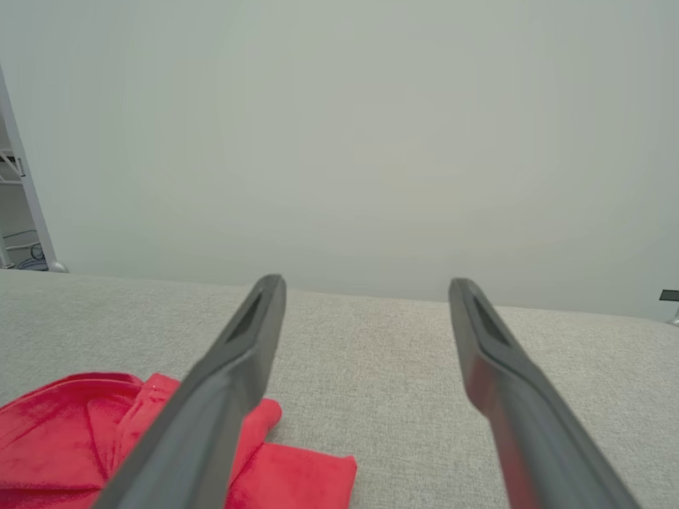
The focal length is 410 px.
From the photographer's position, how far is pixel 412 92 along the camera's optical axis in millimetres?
598

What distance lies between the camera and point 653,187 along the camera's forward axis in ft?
1.94

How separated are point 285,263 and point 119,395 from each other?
0.49 meters

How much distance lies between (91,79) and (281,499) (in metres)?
0.73

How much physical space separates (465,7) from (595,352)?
1.517 ft

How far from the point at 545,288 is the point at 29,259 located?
1.67 metres

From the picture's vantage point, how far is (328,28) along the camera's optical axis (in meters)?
0.58

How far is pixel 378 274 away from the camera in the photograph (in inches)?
28.96

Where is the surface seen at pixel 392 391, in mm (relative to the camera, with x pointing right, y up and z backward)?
(43, -111, -333)

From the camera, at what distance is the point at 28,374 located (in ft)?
1.15

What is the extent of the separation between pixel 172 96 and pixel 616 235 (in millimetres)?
746

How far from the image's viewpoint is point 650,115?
1.812ft

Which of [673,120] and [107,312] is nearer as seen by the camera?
[107,312]

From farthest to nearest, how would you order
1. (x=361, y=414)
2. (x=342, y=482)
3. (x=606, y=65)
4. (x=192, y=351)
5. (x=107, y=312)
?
(x=606, y=65) > (x=107, y=312) > (x=192, y=351) > (x=361, y=414) > (x=342, y=482)

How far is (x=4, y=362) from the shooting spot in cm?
36.4

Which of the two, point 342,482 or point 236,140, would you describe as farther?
point 236,140

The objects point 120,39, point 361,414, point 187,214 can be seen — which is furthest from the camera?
point 187,214

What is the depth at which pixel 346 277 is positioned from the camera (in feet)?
2.46

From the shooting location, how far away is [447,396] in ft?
1.08

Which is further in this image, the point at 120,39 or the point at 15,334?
the point at 120,39

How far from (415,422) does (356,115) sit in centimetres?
46.9

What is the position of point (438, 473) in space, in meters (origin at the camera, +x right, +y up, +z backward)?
(0.064, -0.142, -0.264)

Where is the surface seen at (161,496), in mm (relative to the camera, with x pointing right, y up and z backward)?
(-26, -35, -59)
